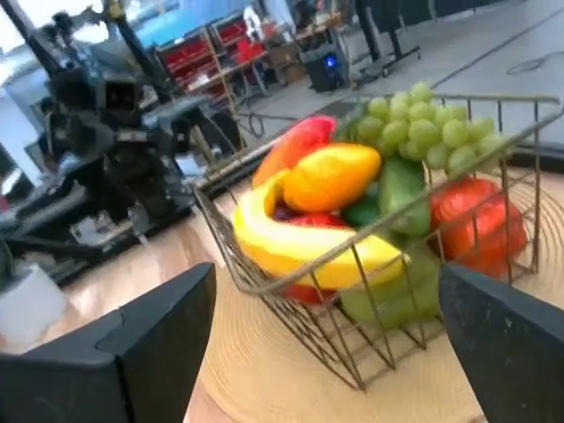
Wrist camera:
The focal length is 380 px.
1. I want the one farther from the camera, point (113, 109) or point (554, 74). Reply in plain English.
Comparing how far point (113, 109) and point (554, 74) are from the camera, the farther is point (554, 74).
2. I want the one farther from the camera, point (556, 289) or point (460, 331). Reply in plain English.
Comparing how far point (556, 289) and point (460, 331) are from the camera, the farther is point (556, 289).
3. I'd like the distance from the camera to point (563, 233). Reply in plain English.
Measured from the camera, point (563, 233) is 0.310 meters away.
4. Along the viewing direction, how far away is point (353, 143)? Reply in plain English.
Looking through the camera, point (353, 143) is about 0.322 meters away.
5. Now find how far point (113, 109) is from point (554, 74). Reply in plain English.
The distance from point (554, 74) to point (113, 109) is 2.775 meters.
6. How much distance separates the camera from point (274, 376)? Reply in plain English.
Point (274, 376) appears at a camera distance of 0.306 meters.
